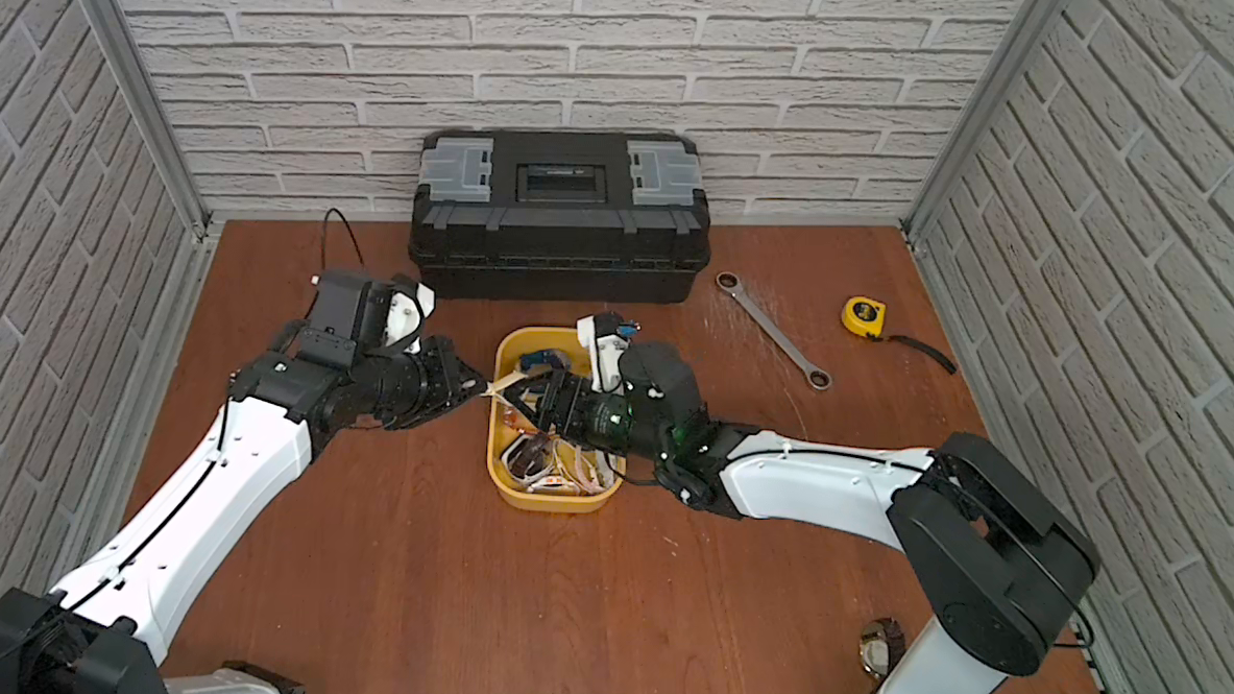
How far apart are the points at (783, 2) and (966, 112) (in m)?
0.347
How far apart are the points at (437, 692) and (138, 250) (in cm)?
74.0
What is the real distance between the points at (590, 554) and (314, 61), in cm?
74.6
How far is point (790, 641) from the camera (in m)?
0.833
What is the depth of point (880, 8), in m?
0.989
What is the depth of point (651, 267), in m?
1.038
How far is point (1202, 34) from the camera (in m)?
0.747
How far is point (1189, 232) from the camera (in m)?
0.761
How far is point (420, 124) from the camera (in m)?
1.140
